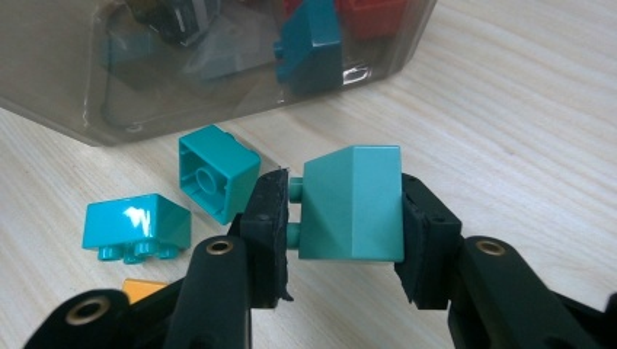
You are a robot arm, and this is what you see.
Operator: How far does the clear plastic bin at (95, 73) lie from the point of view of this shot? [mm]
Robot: 120
